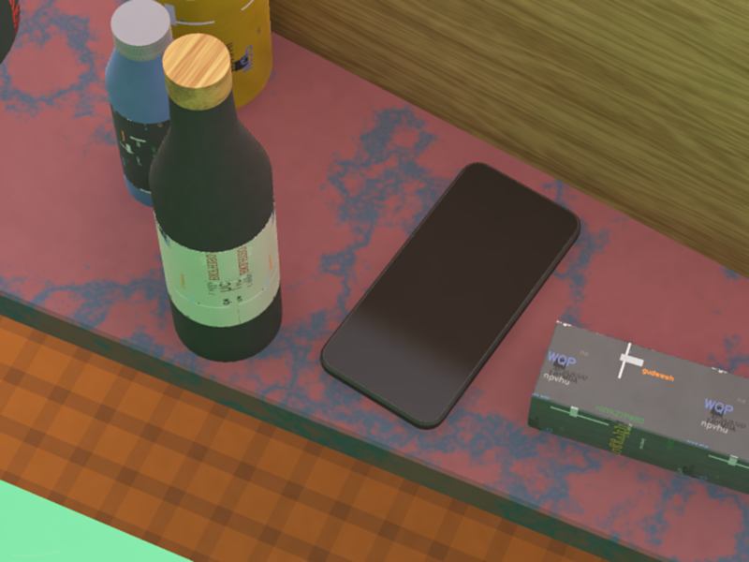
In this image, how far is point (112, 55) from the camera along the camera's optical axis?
3.308 ft

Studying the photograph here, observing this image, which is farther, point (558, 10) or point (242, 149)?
point (558, 10)

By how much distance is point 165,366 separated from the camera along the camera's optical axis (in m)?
1.06

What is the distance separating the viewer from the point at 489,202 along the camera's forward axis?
3.576 feet

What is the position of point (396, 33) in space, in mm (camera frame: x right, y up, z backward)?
(12, 138, -1086)

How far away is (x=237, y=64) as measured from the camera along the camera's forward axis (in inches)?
42.90

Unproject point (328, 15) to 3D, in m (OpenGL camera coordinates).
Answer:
(-0.027, 0.152, -1.111)

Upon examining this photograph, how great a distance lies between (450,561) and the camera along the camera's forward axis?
1713 millimetres

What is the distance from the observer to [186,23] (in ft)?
3.44

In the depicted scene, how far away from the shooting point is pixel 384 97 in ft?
3.73

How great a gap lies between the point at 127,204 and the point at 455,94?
19.6 centimetres

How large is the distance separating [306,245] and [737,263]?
9.39 inches

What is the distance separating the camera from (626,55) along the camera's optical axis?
3.223 feet

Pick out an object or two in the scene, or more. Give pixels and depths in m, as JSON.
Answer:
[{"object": "phone", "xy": [450, 295], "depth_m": 1.060}]

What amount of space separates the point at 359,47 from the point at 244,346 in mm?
198

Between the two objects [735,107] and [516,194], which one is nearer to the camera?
[735,107]

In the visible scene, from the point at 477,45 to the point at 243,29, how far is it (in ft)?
0.42

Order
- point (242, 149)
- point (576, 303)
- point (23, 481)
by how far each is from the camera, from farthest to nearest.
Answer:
point (23, 481), point (576, 303), point (242, 149)
